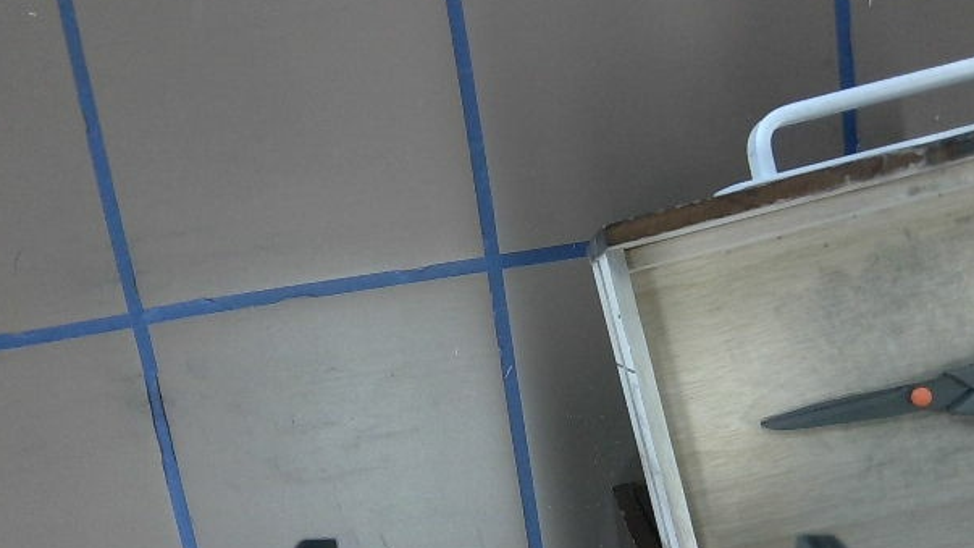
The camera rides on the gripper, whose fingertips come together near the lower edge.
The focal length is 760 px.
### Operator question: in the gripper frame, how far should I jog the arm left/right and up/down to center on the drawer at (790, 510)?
Right by 12.9 centimeters and down by 8.6 centimeters

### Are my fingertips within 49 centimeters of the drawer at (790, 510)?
Yep

